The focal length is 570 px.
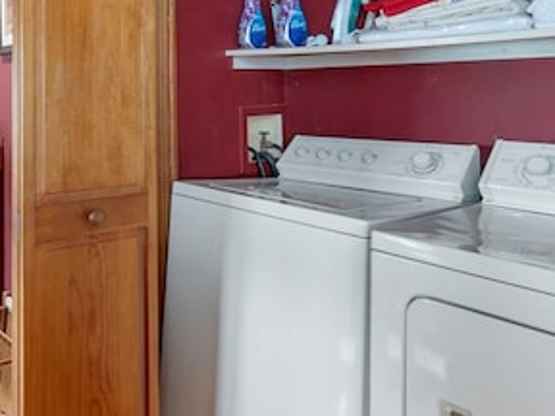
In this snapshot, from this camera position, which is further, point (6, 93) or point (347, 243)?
point (6, 93)

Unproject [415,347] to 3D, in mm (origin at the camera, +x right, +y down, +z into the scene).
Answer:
(247, 257, 1210)

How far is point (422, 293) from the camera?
46.8 inches

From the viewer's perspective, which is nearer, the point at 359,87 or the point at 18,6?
the point at 18,6

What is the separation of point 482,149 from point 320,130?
1.83 feet

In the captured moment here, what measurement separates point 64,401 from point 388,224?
88 cm

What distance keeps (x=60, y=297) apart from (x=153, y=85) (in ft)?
1.96

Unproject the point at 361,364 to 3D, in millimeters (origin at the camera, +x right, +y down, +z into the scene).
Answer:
(159, 320, 1309)

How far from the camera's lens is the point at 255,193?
160 centimetres

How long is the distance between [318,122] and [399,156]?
17.3 inches

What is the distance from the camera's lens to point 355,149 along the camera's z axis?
1.90 meters

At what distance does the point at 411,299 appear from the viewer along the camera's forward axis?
1.21 m

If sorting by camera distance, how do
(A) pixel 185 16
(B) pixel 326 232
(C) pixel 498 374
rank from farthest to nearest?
(A) pixel 185 16
(B) pixel 326 232
(C) pixel 498 374

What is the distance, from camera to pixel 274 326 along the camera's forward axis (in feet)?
4.80

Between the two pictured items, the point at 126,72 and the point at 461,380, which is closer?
the point at 461,380

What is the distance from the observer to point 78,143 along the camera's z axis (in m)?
1.36

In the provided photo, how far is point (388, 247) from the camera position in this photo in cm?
124

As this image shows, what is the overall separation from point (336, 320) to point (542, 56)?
951mm

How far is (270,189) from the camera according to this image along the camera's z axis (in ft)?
5.62

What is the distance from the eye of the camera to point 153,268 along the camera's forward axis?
1554 mm

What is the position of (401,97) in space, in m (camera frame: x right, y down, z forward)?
(0.39, -0.37, 1.97)

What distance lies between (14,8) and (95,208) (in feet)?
1.74

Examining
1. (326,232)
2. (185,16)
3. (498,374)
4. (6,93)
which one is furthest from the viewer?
(6,93)
